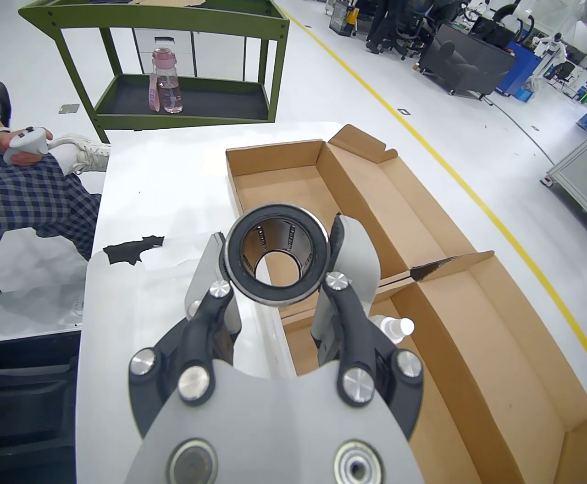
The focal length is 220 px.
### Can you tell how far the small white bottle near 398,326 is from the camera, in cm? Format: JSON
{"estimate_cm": 20.3}

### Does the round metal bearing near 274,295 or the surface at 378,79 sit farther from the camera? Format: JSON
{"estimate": "surface at 378,79"}

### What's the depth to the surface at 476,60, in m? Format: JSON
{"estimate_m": 2.473}

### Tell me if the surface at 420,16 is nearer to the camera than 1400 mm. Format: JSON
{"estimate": false}

